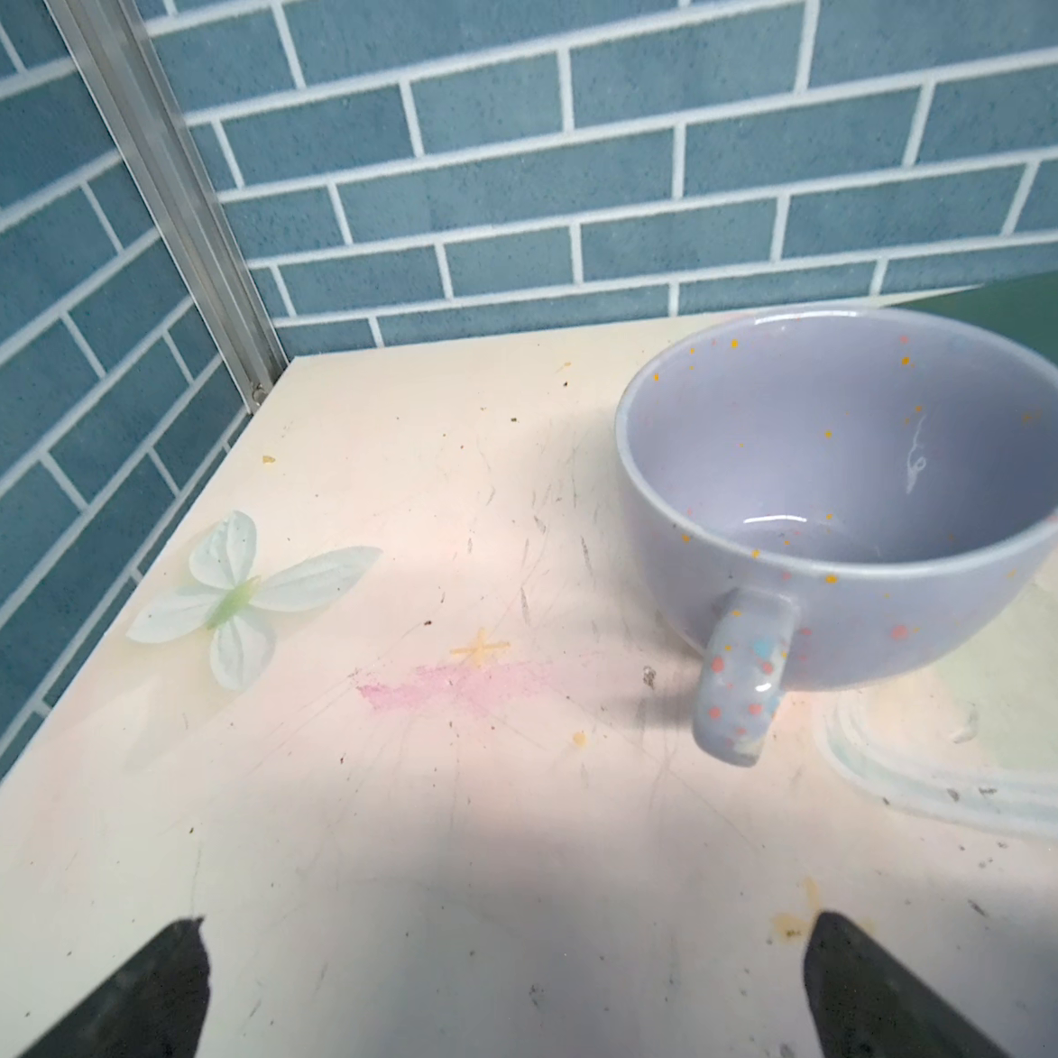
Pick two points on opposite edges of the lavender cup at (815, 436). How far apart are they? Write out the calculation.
Real span: about 11.5 cm
Edge pixels: (747, 317), (940, 655)
Span in pixels = sqrt((940 - 747)^2 + (655 - 317)^2) = 389 px
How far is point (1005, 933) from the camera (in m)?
0.15
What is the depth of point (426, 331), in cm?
42.9
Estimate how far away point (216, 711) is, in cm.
23.7
